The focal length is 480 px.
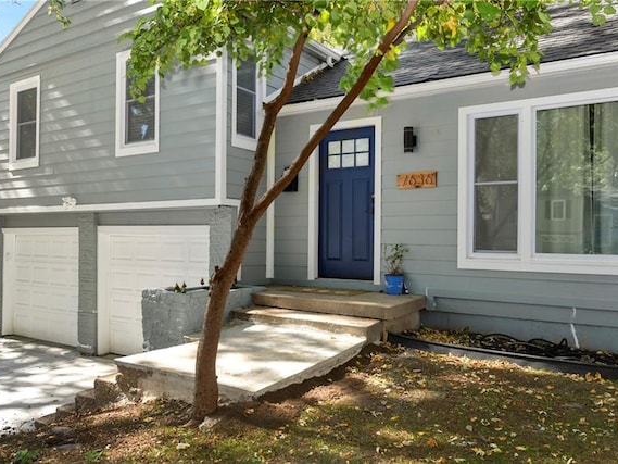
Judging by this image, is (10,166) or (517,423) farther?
(10,166)

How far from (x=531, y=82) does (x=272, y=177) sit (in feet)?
11.5

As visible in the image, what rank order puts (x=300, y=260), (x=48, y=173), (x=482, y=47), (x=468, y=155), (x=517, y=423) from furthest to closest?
(x=48, y=173), (x=300, y=260), (x=468, y=155), (x=482, y=47), (x=517, y=423)

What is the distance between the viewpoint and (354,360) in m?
4.30

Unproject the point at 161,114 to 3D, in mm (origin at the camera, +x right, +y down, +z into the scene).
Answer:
(-2129, -1689, 6866)

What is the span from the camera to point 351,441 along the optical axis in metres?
2.79

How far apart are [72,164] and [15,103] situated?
89.1 inches

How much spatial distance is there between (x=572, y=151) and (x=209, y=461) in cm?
457

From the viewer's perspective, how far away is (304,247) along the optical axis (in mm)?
6633

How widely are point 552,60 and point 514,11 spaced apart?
1.86m

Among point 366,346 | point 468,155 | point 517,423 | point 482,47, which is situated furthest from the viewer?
point 468,155

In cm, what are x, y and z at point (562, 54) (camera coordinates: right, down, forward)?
(261, -183, 501)

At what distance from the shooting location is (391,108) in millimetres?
6006

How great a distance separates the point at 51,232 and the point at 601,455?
8.90 meters

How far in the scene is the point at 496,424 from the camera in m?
3.05

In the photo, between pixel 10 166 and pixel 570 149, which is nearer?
pixel 570 149

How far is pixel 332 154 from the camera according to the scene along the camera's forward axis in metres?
6.60

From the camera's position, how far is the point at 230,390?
3353mm

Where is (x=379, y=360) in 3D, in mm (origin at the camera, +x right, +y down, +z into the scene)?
(634, 1153, 4326)

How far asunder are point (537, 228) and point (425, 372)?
219cm

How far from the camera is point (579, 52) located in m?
4.89

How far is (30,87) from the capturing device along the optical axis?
28.5ft

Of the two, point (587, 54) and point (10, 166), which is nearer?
point (587, 54)
